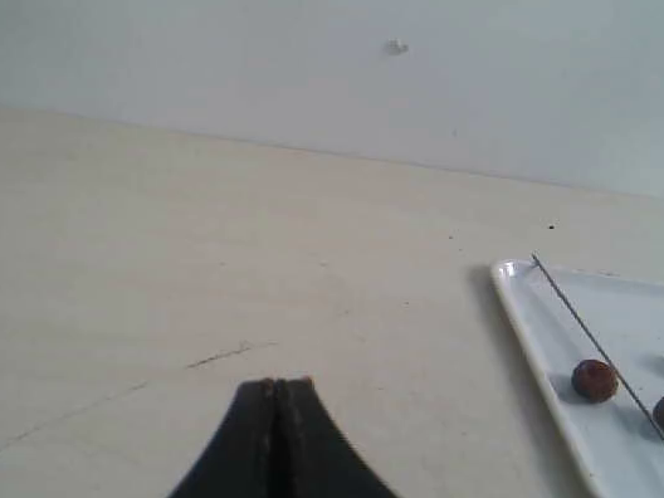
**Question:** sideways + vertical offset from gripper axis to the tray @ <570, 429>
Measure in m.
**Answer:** 0.177 to the right; 0.150 down

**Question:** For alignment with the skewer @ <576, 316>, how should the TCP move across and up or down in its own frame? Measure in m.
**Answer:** 0.238 to the right; 0.137 down

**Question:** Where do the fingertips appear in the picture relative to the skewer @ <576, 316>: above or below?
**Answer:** below

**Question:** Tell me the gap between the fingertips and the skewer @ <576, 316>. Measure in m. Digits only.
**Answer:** 0.434

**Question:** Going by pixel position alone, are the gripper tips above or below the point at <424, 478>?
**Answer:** above

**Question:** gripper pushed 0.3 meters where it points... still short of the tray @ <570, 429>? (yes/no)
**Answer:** no

